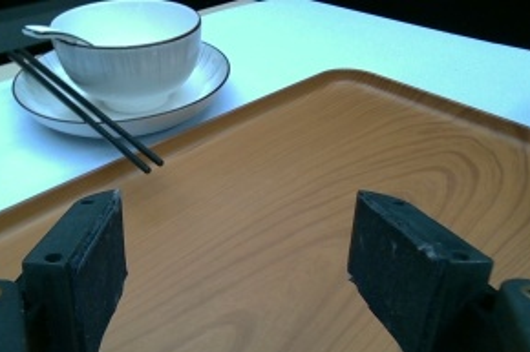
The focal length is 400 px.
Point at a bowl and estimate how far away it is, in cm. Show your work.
Location: (134, 68)
Opposite edges: (57, 56), (198, 56)
Apparent span = 198 - 57 = 141 px
Physical span ≈ 10.1 cm
Depth = focal length × physical span / apparent span = 400 × 10.1 / 141 = 28.7 cm
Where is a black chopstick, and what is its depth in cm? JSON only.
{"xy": [48, 82], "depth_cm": 30.4}
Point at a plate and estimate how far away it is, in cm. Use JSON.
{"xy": [214, 66], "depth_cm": 34.9}
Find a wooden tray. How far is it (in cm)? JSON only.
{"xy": [249, 351], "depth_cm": 16.9}
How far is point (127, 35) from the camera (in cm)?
32.9
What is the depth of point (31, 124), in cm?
32.9
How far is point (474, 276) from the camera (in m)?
0.072
